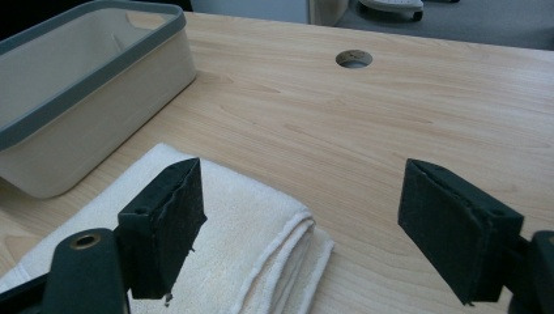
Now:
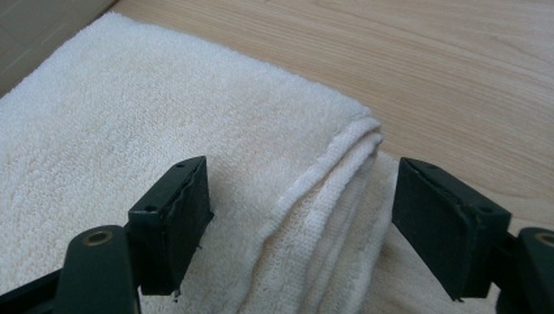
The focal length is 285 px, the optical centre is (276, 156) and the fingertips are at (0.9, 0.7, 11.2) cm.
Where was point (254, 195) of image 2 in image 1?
[246, 254]
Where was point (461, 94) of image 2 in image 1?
[374, 190]
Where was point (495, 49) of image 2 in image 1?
[395, 161]
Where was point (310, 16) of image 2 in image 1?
[282, 135]
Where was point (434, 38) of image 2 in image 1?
[359, 153]
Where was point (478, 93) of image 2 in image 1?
[384, 190]
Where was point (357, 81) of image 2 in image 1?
[311, 181]
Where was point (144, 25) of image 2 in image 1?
[182, 153]
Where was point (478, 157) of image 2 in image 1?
[382, 231]
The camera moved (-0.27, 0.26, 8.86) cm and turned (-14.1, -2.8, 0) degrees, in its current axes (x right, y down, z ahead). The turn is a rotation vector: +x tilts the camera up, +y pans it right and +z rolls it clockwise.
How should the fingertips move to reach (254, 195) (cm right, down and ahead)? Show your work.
Match in image 1: (246, 254)
Lens distortion: small, but the parallax is too slight for a reliable depth
Depth ≈ 9.0 cm
Right of the camera = (x - centre x) * depth / focal length = (254 - 276) * 9.0 / 285 = -0.7 cm
Down from the camera = (y - centre y) * depth / focal length = (195 - 156) * 9.0 / 285 = 1.2 cm
From the fingertips = (right, down, depth) - fingertips = (-0.7, 1.2, 9.0) - (0.9, 0.7, 11.2) = (-1.6, 0.5, -2.2) cm
If I closed now, would that point be between the fingertips? yes
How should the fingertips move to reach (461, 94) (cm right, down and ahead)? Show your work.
Match in image 1: (374, 190)
Lens distortion: small
Without the rotation = (374, 190) rotated by (14.1, 2.8, 0) degrees = (390, 119)
Disparity in x = 390 - 461 = -71 px
Pixels from centre = 390 - 276 = 114 px
Depth = (focal length * move right - pixels from centre * move ahead) / disparity = (285 * (-0.27) - 114 * 8.86) / (-71) = (-76.95 - 1010.04) / (-71) = -1086.99 / (-71) = 15.3 cm
Right of the camera = (x - centre x) * depth / focal length = (461 - 276) * 15.3 / 285 = 9.9 cm
Down from the camera = (y - centre y) * depth / focal length = (94 - 156) * 15.3 / 285 = -3.3 cm
From the fingertips = (right, down, depth) - fingertips = (9.9, -3.3, 15.3) - (0.9, 0.7, 11.2) = (9.0, -4.0, 4.1) cm
If I closed now, would that point be between the fingertips? no
